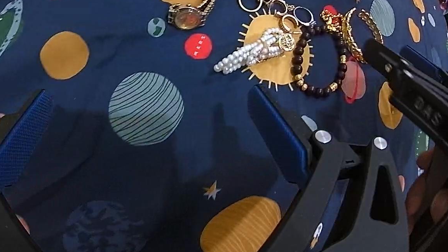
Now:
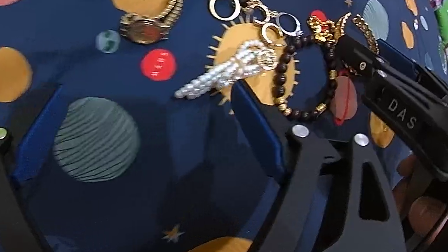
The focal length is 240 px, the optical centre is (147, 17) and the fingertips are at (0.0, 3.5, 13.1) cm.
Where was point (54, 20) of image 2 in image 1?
[107, 10]
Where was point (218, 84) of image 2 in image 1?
[247, 60]
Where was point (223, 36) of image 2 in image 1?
[250, 24]
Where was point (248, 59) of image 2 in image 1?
[270, 42]
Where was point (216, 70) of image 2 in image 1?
[245, 49]
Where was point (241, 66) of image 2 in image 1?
[265, 47]
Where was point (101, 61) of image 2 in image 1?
[150, 43]
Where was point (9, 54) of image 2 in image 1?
[69, 37]
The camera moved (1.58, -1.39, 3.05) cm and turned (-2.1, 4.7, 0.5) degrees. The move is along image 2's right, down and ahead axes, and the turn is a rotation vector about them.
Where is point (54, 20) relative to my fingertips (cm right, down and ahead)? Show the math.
Match in image 1: (107, 10)
Lens distortion: too large to triangulate
Estimated depth ≈ 15.0 cm
Right of the camera ≈ -6.2 cm
Down from the camera ≈ 0.2 cm
Offset = (right, down, depth) − fingertips = (-6.2, 0.2, 15.0) − (0.0, 3.5, 13.1) = (-6.2, -3.3, 1.9) cm
Is that point where the fingertips would close? no
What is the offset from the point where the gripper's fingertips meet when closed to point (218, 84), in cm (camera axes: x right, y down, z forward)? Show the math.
Match in image 1: (247, 60)
Lens distortion: small
With the camera's turn undone = (247, 60) rotated by (2.1, -4.7, -0.5) degrees = (224, 49)
Parallax in y = 49 − 84 = -35 px
Pixels from centre = 49 − 17 = 32 px
Depth = (focal length × move down − pixels from centre × move ahead) ÷ parallax = (240 × (-1.39) − 32 × 3.05) ÷ (-35) = (-333.6 − 97.6) ÷ (-35) = -431.2 ÷ (-35) = 12.3 cm
Right of the camera ≈ 3.9 cm
Down from the camera ≈ 3.6 cm
Offset = (right, down, depth) − fingertips = (3.9, 3.6, 12.3) − (0.0, 3.5, 13.1) = (3.9, 0.1, -0.8) cm
Is that point where the fingertips would close? maybe
